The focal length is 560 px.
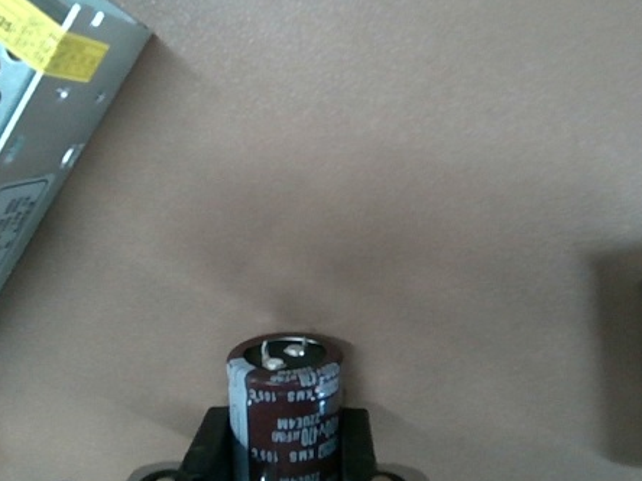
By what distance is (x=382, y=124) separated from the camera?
0.480 ft

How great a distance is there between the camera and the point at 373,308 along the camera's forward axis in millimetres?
157

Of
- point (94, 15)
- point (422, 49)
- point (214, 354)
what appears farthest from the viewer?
point (214, 354)

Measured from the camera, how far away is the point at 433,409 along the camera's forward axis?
16.2 centimetres

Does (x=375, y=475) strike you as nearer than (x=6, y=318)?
Yes

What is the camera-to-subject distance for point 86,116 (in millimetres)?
142

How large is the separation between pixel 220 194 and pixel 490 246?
2.94 inches

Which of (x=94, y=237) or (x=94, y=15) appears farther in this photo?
(x=94, y=237)

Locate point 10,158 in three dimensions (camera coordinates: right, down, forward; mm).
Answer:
(-68, -18, 123)

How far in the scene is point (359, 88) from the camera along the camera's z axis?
0.145 metres

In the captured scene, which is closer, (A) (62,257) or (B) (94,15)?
(B) (94,15)

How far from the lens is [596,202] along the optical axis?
14.6 centimetres

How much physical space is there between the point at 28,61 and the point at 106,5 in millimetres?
32

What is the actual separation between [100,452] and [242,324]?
65 mm

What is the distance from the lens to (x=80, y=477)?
177 mm

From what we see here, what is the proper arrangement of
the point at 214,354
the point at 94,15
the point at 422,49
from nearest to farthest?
1. the point at 94,15
2. the point at 422,49
3. the point at 214,354

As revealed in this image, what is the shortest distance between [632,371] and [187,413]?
0.425 ft

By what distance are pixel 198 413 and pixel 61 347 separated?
4.6 centimetres

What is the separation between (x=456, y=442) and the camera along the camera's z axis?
16.3 centimetres

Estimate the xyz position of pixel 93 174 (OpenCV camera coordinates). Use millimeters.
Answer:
(-63, -18, 156)

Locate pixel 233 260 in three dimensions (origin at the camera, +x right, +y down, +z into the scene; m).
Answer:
(-0.025, 0.006, 0.158)

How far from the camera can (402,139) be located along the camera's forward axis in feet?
0.481

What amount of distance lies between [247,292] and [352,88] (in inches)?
2.47
